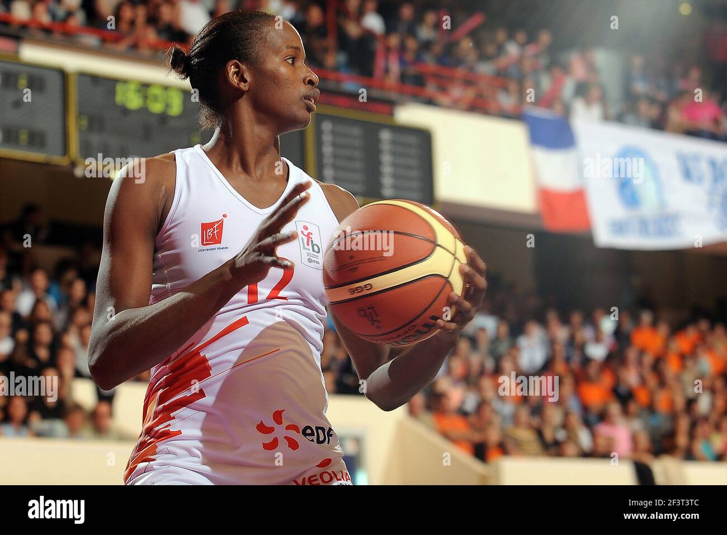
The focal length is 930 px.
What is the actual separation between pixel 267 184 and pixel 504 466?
476cm

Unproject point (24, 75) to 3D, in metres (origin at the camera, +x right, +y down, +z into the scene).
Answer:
(-2.25, -1.27, 6.18)

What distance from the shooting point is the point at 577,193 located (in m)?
9.70

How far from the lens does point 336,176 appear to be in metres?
7.29

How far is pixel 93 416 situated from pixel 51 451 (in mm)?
664

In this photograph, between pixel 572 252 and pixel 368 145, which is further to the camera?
pixel 572 252

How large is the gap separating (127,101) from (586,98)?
20.9 ft

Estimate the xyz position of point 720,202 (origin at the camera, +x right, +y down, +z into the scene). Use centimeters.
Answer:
(394, -71, 1027)

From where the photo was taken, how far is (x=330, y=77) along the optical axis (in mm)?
8695

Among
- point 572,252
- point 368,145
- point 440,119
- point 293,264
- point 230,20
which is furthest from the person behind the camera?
point 572,252

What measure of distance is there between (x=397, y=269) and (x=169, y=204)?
497 mm

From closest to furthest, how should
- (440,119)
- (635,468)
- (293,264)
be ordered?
(293,264) → (635,468) → (440,119)

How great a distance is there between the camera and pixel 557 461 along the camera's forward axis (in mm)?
6543

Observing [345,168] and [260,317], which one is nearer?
[260,317]

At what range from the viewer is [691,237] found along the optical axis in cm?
994

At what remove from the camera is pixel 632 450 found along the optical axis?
8.49 m

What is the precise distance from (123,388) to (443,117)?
4.66 m

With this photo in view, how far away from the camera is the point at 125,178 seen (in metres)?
1.82

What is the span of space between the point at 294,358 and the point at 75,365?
4.57 meters

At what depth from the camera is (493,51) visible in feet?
36.7

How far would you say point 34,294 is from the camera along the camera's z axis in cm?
643

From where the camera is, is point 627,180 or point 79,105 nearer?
point 79,105

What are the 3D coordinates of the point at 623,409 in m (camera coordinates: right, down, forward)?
(2.54, 1.39, 9.12)
